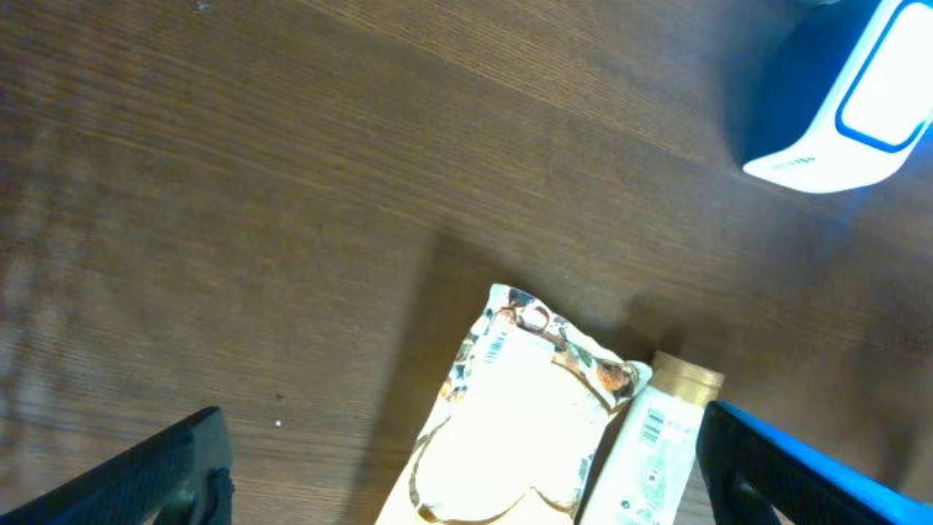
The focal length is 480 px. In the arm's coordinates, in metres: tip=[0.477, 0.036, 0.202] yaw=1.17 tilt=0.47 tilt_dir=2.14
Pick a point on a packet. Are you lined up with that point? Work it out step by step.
Packet: pixel (540, 387)
Spot straight below the gripper: (374, 292)
Error right in the image ≈ 0.103 m
Error up in the image ≈ -0.062 m
Image right, in the arm's axes = (cos(yaw), sin(yaw)) = (cos(1.17), sin(1.17)) = (0.390, 0.921)
Image up, in the arm's axes = (-sin(yaw), cos(yaw)) = (-0.921, 0.390)
Move = error right × image right + error up × image up = 0.103 × (0.390, 0.921) + (-0.062) × (-0.921, 0.390) = (0.097, 0.071) m
New position = tip + move = (0.477, 0.036) + (0.097, 0.071) = (0.574, 0.107) m
Length of the move = √(0.097² + 0.071²) = 0.120 m
Lined up (within 0.02 m)? 0.120 ≥ 0.02, so no
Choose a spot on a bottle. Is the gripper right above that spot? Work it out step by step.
Bottle: pixel (639, 486)
Spot straight below the gripper: (374, 292)
Error right in the image ≈ 0.176 m
Error up in the image ≈ -0.136 m
Image right, in the arm's axes = (cos(yaw), sin(yaw)) = (cos(1.17), sin(1.17)) = (0.390, 0.921)
Image up, in the arm's axes = (-sin(yaw), cos(yaw)) = (-0.921, 0.390)
Move = error right × image right + error up × image up = 0.176 × (0.390, 0.921) + (-0.136) × (-0.921, 0.390) = (0.194, 0.109) m
New position = tip + move = (0.477, 0.036) + (0.194, 0.109) = (0.671, 0.145) m
Length of the move = √(0.194² + 0.109²) = 0.223 m
Lined up (within 0.02 m)? 0.223 ≥ 0.02, so no
